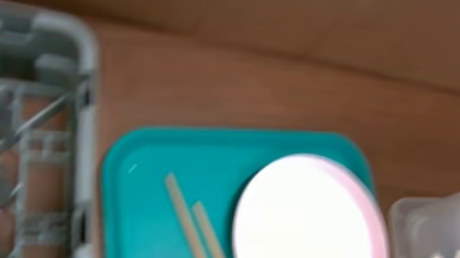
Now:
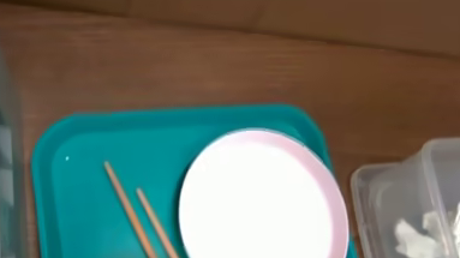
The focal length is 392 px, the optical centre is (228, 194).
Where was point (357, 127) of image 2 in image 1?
[398, 160]
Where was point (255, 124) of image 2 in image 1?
[309, 150]
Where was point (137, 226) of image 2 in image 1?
[194, 238]
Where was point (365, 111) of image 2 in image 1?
[406, 145]
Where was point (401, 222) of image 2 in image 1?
[435, 256]
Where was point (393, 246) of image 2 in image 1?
out of view
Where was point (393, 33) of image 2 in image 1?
[438, 73]
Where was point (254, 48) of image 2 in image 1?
[307, 77]
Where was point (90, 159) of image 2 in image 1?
[155, 170]
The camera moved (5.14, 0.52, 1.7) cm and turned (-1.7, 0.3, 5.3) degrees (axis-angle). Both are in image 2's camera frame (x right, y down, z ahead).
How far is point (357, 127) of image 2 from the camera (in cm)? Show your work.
Same point in image 1: (398, 160)
Lens distortion: small
With the camera's turn undone = (398, 160) rotated by (1.7, -0.3, -5.3) degrees = (392, 133)
Disparity in x = 392 - 357 = 35 px
Pixels from centre = 392 - 228 = 164 px
Depth = (focal length * move right - pixels from centre * move ahead) / disparity = (392 * 5.14 - 164 * 1.7) / 35 = (2014.88 - 278.8) / 35 = 1736.08 / 35 = 49.6 cm
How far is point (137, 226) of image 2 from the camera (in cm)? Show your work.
Same point in image 1: (194, 238)
Lens distortion: small
With the camera's turn undone = (194, 238) rotated by (1.7, -0.3, -5.3) degrees = (196, 229)
Disparity in x = 196 - 137 = 59 px
Pixels from centre = 196 - 228 = -32 px
Depth = (focal length * move right - pixels from centre * move ahead) / disparity = (392 * 5.14 - (-32) * 1.7) / 59 = (2014.88 - (-54.4)) / 59 = 2069.28 / 59 = 35.1 cm
